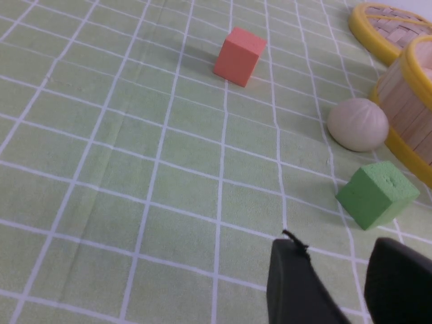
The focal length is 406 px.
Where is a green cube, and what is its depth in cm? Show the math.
Position in the image: (378, 193)
Edge pixels: (351, 217), (400, 171)
Span in pixels = √((400 - 351)² + (217 - 171)²) = 67 px
True span ≈ 5.0 cm
Depth = focal length × true span / span in pixels = 406 × 5.0 / 67 = 30.3 cm
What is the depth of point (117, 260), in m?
0.24
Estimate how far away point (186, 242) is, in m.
0.26
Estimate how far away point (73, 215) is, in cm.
24.8
